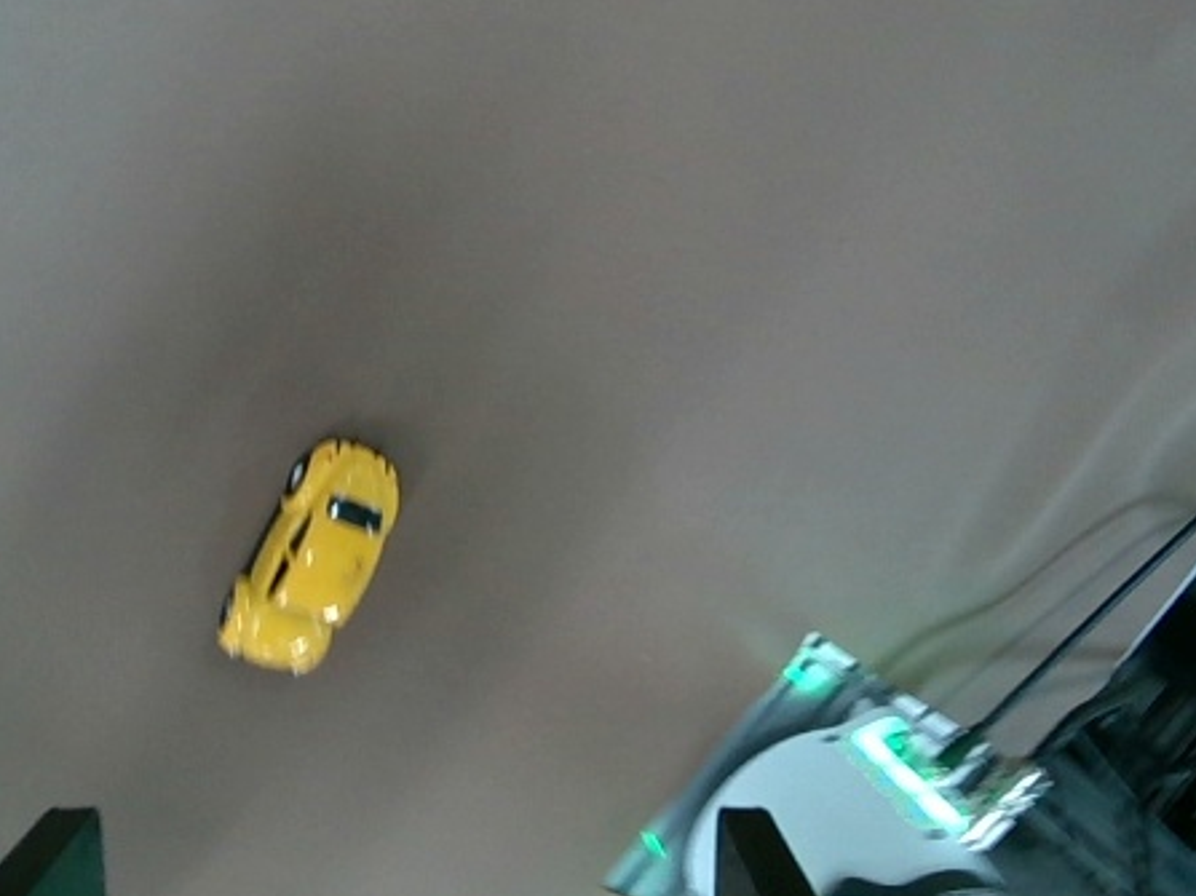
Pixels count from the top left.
Tip to tip, the yellow beetle car @ (x=298, y=589) measures about 107 millimeters.
The span of the yellow beetle car @ (x=298, y=589) from edge to edge is 48 millimeters.
The z-distance from the camera to the yellow beetle car @ (x=298, y=589) is 427 millimeters.
